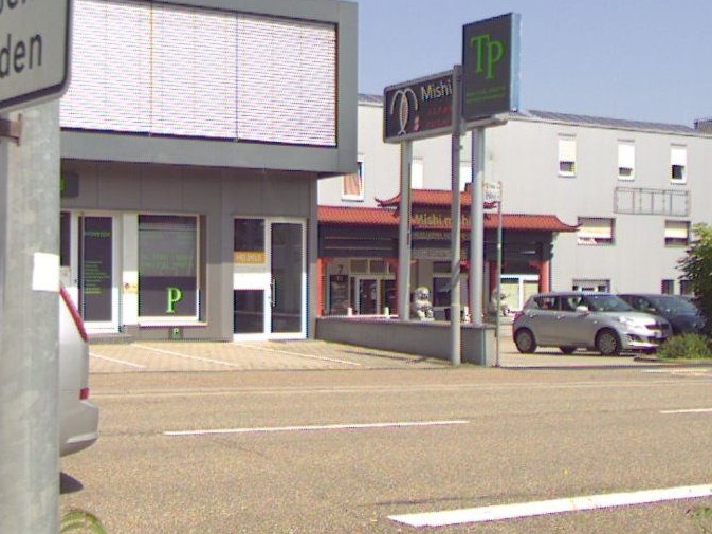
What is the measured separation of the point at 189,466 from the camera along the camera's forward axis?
7.04 meters

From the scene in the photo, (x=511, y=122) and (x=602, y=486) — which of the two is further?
(x=511, y=122)

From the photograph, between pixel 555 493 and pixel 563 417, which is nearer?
pixel 555 493

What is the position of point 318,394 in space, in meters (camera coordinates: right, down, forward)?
(-0.45, 1.43, 12.24)

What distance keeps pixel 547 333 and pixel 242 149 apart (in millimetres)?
9025

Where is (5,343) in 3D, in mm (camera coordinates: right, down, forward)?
(-1959, 413, 5607)

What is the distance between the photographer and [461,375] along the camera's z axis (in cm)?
1578

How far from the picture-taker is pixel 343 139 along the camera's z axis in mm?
23731

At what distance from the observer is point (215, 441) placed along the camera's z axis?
8.31m

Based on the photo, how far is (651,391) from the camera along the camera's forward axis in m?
14.3

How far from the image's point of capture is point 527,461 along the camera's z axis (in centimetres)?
800

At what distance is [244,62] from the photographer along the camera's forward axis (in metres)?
22.5

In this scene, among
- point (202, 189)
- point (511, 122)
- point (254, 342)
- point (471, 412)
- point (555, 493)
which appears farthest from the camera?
point (511, 122)

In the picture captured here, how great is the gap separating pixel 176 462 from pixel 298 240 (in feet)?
57.7

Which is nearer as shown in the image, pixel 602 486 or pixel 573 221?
pixel 602 486

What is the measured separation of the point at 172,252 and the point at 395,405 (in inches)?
490

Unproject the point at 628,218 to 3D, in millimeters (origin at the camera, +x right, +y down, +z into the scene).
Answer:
(12458, -2154, 52169)

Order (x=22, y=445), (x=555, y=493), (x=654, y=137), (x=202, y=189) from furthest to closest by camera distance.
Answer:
(x=654, y=137) → (x=202, y=189) → (x=555, y=493) → (x=22, y=445)

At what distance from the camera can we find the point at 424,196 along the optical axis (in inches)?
1579

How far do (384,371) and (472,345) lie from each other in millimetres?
4660

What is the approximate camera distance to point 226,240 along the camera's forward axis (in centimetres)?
2333

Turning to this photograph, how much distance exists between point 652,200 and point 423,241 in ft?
54.6

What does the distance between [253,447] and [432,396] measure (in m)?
5.09
